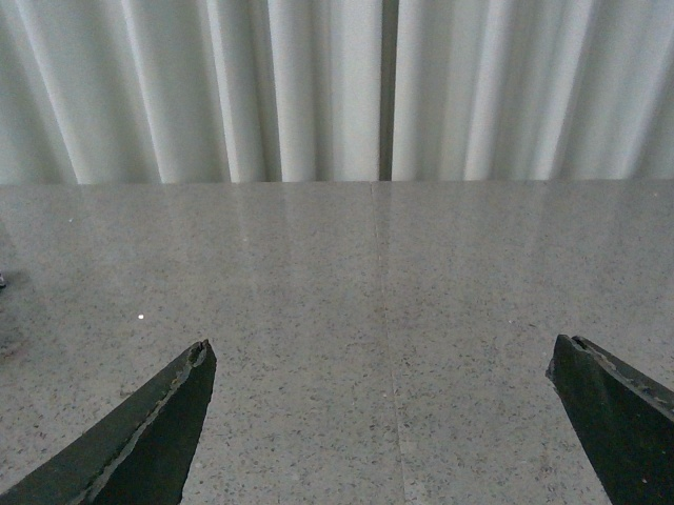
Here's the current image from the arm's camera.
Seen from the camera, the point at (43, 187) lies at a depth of 26.0 inches.
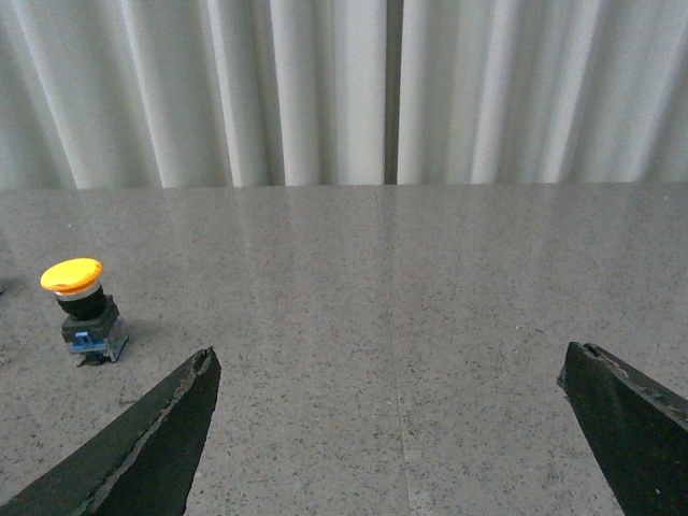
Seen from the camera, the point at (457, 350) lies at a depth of 13.3 inches.
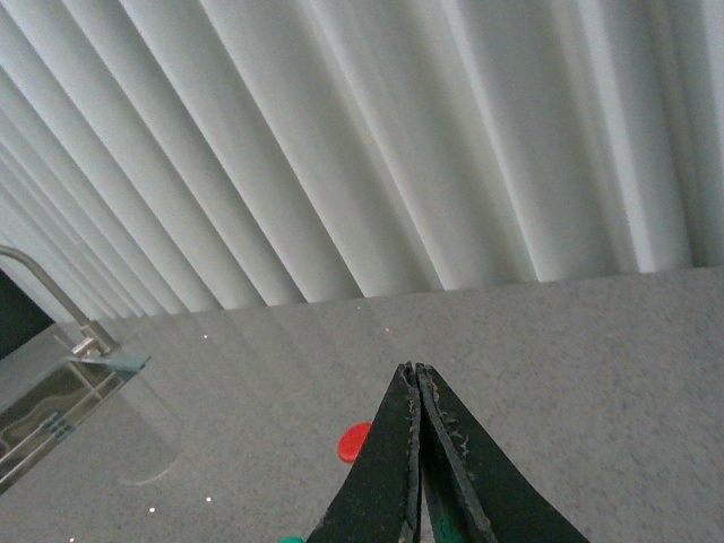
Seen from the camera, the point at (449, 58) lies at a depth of 19.1 inches.
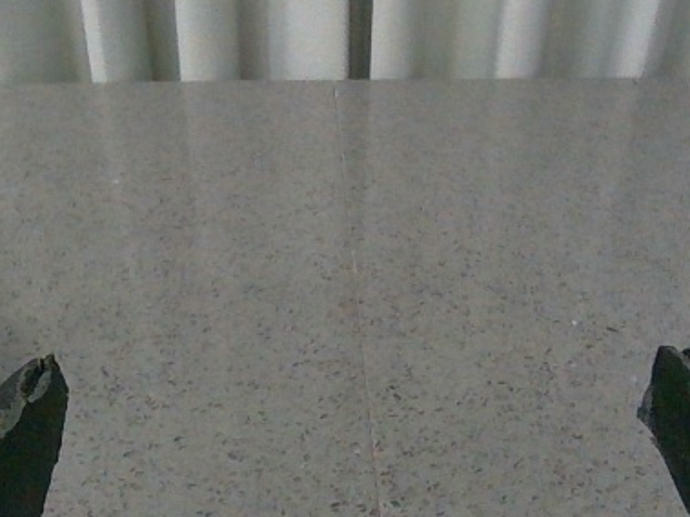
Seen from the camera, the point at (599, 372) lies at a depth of 13.6 inches.
